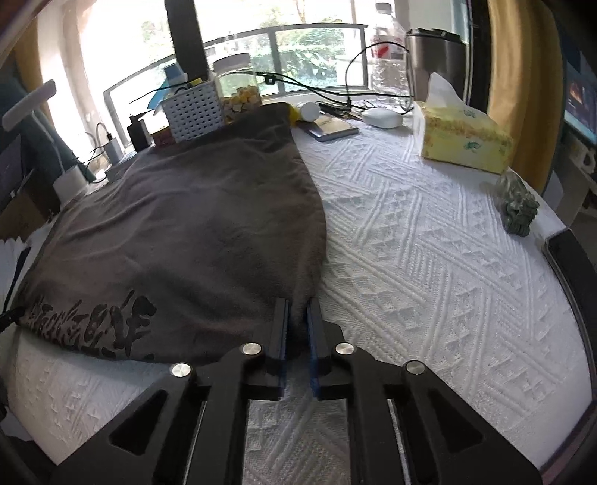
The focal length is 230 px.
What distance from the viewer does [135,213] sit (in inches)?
8.63

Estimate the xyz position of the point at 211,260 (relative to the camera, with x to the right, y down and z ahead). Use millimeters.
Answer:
(-59, 12, 156)

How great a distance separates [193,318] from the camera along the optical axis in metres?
0.13

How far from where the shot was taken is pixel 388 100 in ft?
1.11

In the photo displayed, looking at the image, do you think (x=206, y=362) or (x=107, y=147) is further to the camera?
(x=107, y=147)

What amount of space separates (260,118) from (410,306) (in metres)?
0.31

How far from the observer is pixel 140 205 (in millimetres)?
224

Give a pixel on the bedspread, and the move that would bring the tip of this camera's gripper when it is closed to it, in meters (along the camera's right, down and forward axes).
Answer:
(429,243), offset (0.096, -0.037, 0.017)

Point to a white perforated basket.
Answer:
[194, 110]

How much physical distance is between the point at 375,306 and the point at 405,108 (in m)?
0.34

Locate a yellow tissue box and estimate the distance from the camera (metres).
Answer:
(465, 138), 0.177 metres

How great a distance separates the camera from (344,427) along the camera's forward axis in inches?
3.27

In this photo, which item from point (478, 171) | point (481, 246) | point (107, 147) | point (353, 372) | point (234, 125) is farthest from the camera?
point (107, 147)

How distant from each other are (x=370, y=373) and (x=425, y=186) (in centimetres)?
18.7

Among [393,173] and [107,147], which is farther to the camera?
[107,147]

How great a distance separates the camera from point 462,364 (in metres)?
0.09

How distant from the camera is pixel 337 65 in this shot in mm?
1569

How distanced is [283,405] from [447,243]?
0.497 feet

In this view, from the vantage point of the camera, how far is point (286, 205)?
190 millimetres

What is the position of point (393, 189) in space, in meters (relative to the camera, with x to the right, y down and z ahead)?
(0.090, -0.050, 0.193)
